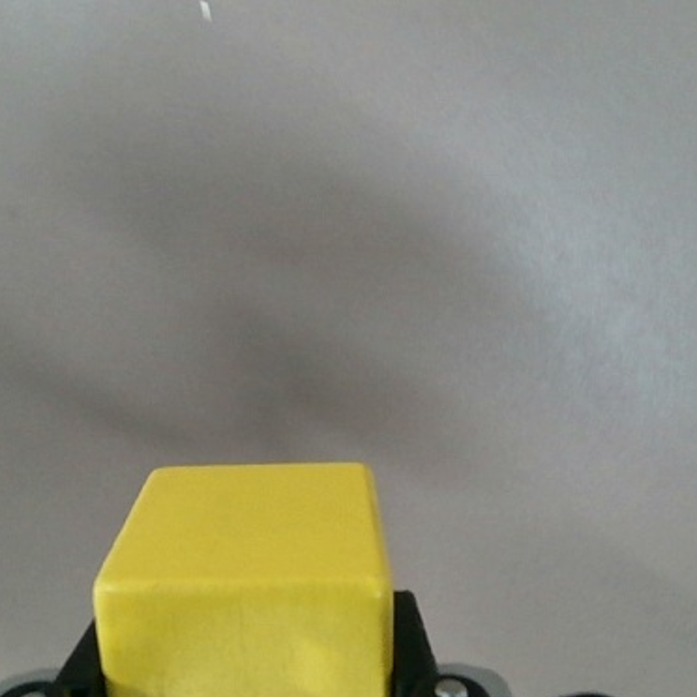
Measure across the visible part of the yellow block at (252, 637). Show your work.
Physical size ≈ 4.8 cm
Endpoints: (100, 637), (390, 637)
Apparent size = 390 - 100 = 290 px
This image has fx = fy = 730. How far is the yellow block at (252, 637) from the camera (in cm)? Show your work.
Distance from the camera = focal length · physical size / apparent size = 730 · 4.8 / 290 = 12.1 cm
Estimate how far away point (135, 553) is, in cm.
12.6
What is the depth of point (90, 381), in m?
0.293
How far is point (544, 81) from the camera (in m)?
0.247
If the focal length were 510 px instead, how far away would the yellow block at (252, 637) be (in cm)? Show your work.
Distance from the camera = focal length · physical size / apparent size = 510 · 4.8 / 290 = 8.4 cm
